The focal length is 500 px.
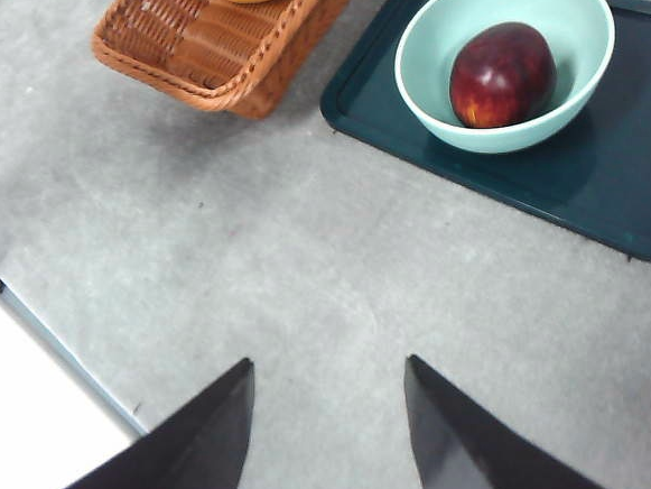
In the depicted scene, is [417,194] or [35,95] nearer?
[417,194]

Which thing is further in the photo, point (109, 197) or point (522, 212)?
point (109, 197)

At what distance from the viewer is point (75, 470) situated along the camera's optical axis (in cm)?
35.6

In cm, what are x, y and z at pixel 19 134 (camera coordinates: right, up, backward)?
(-31.9, 11.5, -53.2)

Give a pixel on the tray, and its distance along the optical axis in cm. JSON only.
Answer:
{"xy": [621, 185], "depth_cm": 29.5}

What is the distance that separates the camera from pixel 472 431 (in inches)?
3.34

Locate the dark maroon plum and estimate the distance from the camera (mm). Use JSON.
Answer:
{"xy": [502, 73], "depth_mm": 288}

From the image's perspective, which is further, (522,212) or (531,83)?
(522,212)

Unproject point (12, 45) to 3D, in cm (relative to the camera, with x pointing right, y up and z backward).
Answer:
(-37.1, 23.7, -60.6)

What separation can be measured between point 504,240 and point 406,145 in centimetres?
9.7

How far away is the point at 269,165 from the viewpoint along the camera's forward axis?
1.311 feet

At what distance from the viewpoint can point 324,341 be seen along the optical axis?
1.071 ft

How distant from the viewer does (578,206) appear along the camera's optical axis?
29.9 cm

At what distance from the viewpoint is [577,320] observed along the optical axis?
28.0 centimetres

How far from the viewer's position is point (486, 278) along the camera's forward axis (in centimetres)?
30.6

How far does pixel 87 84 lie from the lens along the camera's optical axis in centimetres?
52.3

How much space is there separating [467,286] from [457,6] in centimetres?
18.3

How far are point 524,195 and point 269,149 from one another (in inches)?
7.77

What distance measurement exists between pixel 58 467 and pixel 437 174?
33.8 centimetres

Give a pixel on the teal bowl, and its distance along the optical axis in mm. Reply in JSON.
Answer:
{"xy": [498, 130], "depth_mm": 273}
